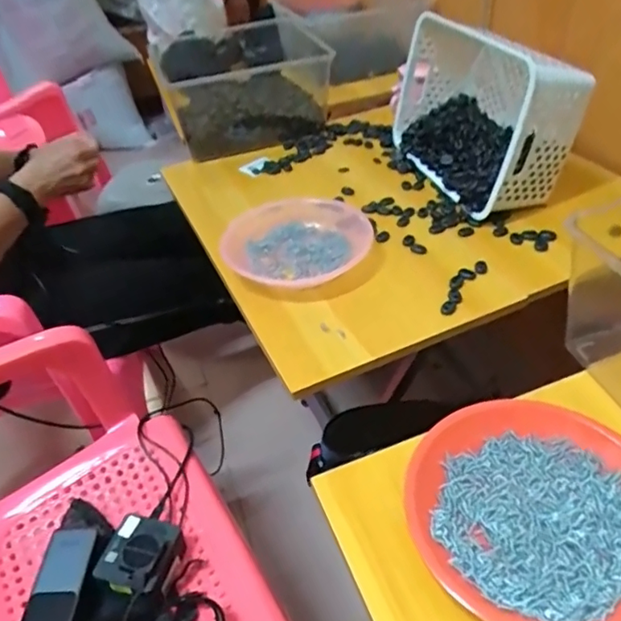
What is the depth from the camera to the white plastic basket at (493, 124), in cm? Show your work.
Edge pixels: (403, 73), (573, 142)
Physical size across the view: about 26.8 cm
Size in the image = sqrt((573 - 403)^2 + (142 - 73)^2) = 183 px
Focal length: about 550 px
Depth = focal length * physical size / size in the image = 550 * 26.8 / 183 = 80.5 cm
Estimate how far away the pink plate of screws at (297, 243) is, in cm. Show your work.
Edge pixels: (219, 243), (373, 243)
Physical size across the view: about 20.5 cm
Size in the image = 373 - 219 = 154 px
Depth = focal length * physical size / size in the image = 550 * 20.5 / 154 = 73.2 cm
